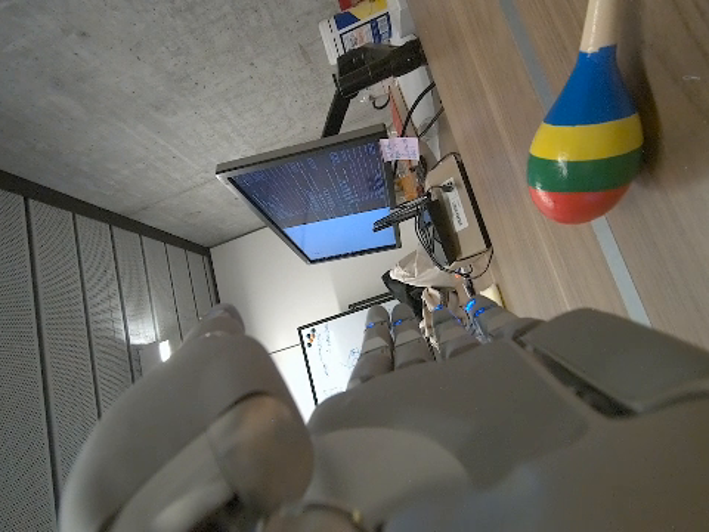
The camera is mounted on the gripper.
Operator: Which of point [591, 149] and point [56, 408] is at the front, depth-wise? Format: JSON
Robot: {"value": "point [591, 149]"}
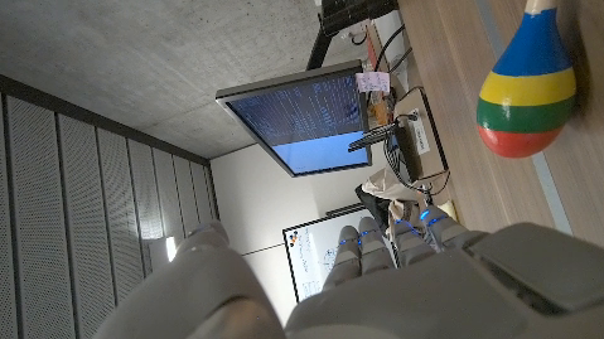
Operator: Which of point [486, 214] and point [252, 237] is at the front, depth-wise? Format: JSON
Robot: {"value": "point [486, 214]"}
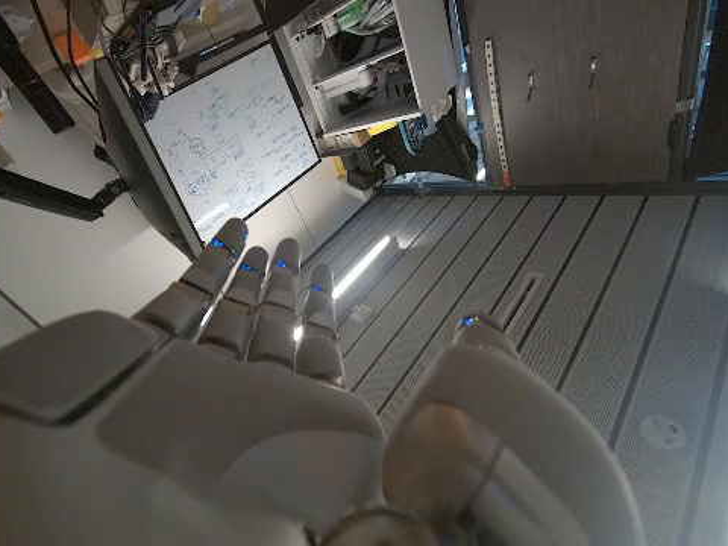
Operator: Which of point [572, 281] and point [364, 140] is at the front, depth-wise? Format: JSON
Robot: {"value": "point [572, 281]"}
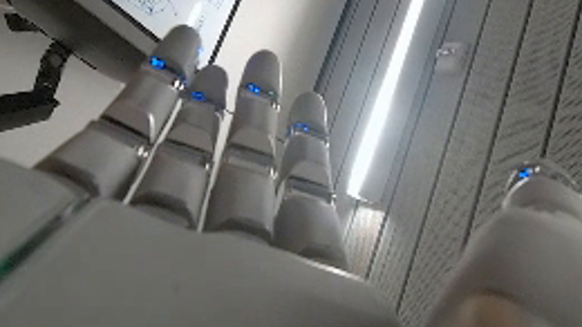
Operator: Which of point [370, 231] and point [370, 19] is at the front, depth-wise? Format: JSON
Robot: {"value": "point [370, 231]"}
